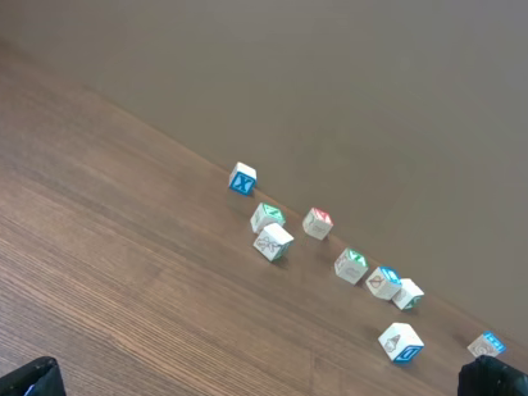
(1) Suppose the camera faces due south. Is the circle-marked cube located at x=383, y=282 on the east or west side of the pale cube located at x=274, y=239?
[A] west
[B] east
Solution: A
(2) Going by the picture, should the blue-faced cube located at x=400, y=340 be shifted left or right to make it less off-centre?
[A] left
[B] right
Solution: A
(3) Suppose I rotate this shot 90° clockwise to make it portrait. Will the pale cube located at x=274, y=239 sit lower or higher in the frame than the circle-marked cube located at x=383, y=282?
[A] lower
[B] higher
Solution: B
